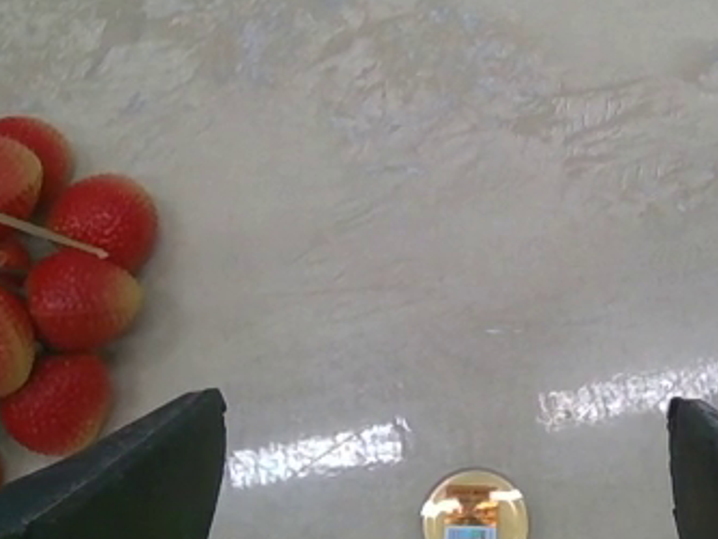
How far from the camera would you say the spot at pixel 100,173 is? 0.371 metres
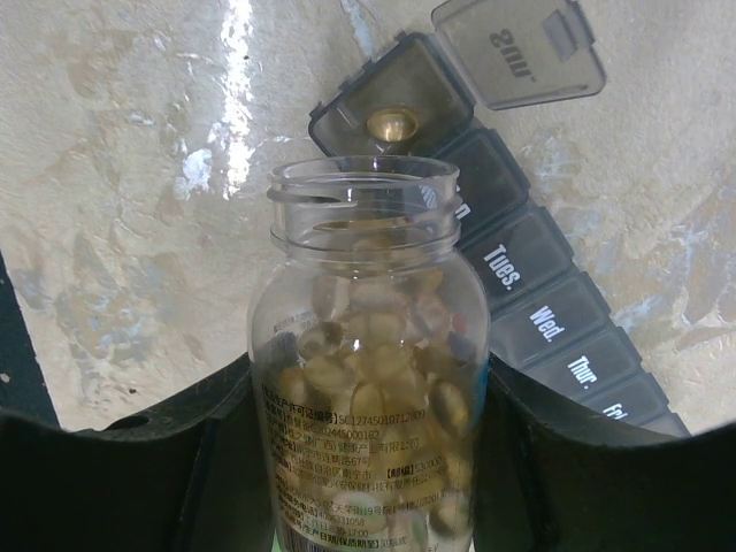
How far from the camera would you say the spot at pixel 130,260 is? 0.165 metres
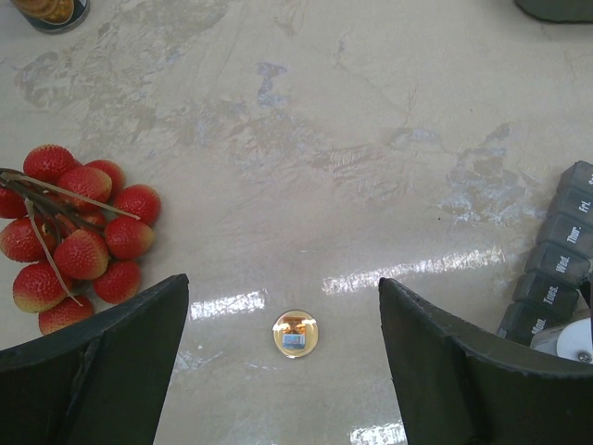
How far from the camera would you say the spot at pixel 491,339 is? 0.085 metres
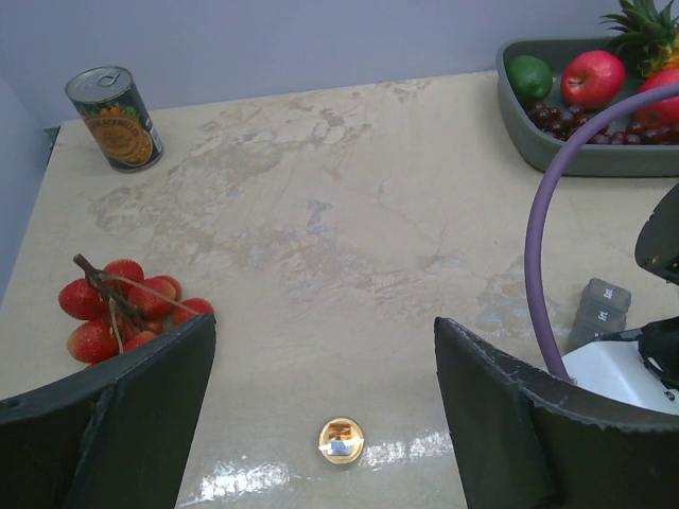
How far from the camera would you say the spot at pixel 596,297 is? 0.406 metres
